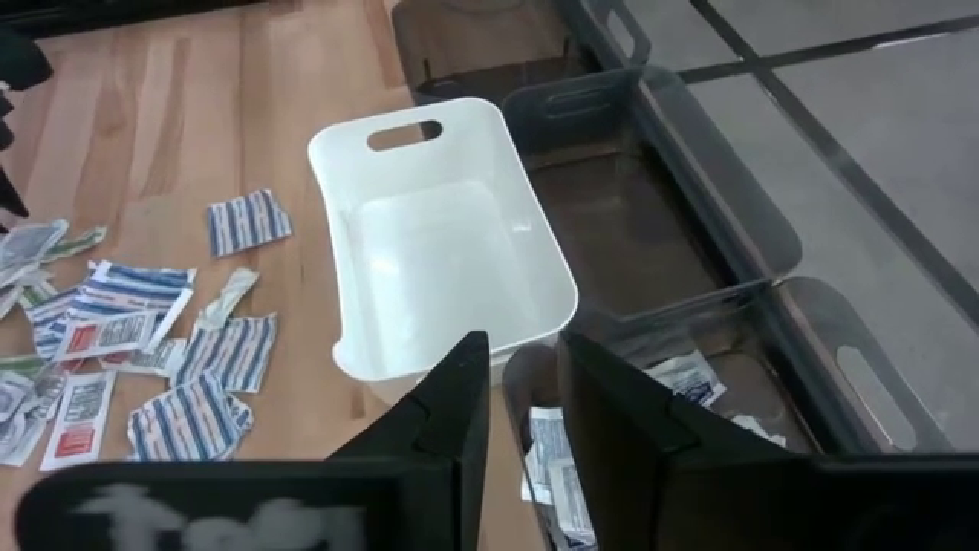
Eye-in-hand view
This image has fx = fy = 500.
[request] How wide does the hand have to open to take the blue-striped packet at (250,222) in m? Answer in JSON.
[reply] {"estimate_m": 0.062}
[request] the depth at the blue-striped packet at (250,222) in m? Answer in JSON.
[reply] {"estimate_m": 0.409}
